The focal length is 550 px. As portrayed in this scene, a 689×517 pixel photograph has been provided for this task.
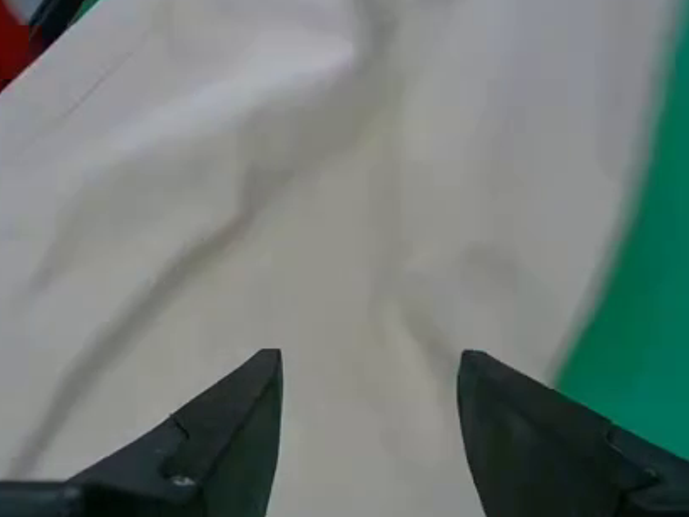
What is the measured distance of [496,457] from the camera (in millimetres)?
86

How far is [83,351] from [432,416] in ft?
0.560

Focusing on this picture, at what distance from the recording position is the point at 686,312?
26.4cm

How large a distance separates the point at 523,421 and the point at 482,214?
21.7 cm

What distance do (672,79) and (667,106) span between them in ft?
0.068

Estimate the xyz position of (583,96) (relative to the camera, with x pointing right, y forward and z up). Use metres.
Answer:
(0.133, 0.318, 0.090)

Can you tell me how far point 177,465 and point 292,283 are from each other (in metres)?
0.214

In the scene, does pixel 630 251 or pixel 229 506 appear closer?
pixel 229 506

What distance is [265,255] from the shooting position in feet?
0.914

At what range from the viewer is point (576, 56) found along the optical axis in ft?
1.075

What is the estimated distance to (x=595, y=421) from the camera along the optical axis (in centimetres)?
7.3

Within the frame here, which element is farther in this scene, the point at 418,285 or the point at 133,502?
the point at 418,285

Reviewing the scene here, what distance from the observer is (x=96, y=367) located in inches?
10.21

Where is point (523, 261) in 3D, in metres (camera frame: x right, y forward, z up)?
(0.087, 0.275, -0.002)

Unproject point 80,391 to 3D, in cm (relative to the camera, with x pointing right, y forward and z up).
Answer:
(-13.1, 25.6, -6.6)

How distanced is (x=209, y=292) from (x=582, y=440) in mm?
227

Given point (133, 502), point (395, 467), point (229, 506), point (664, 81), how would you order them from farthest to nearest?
point (664, 81), point (395, 467), point (229, 506), point (133, 502)

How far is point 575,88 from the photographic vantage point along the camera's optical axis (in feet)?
1.048

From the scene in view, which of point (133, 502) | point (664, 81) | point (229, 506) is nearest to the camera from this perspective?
point (133, 502)

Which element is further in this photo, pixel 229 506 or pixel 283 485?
pixel 283 485

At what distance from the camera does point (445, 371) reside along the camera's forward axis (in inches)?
9.94

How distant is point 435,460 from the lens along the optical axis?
0.236 metres

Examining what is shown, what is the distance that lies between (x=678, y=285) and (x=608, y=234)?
0.039 m
